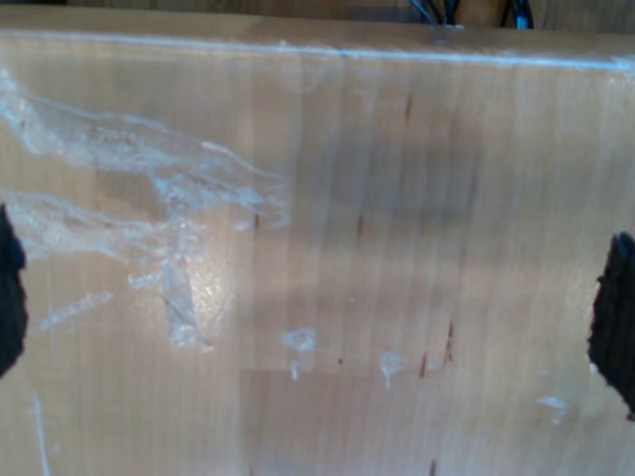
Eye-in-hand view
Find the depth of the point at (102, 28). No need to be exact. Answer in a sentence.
From where the picture was taken, the point at (102, 28) is about 4 inches away.
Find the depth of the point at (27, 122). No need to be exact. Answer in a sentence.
From where the picture was taken, the point at (27, 122) is about 4 inches away.
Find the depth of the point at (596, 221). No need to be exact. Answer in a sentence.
From where the picture was taken, the point at (596, 221) is about 4 inches away.
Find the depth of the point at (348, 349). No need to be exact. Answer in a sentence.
From where the picture was taken, the point at (348, 349) is about 5 inches away.
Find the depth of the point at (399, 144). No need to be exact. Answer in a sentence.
From where the picture was taken, the point at (399, 144) is about 4 inches away.
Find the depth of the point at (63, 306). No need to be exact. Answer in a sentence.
From where the picture was taken, the point at (63, 306) is about 5 inches away.
